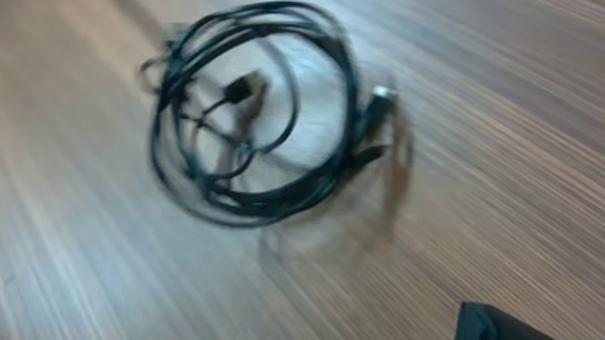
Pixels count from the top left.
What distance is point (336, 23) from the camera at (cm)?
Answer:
33.5 centimetres
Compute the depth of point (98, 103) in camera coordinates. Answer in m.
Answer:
0.413 metres
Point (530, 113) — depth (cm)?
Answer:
27.5 centimetres
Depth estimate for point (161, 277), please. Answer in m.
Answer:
0.341 metres
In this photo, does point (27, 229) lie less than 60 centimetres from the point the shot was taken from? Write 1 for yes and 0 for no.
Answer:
1
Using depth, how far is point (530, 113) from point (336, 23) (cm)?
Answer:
13.3 centimetres
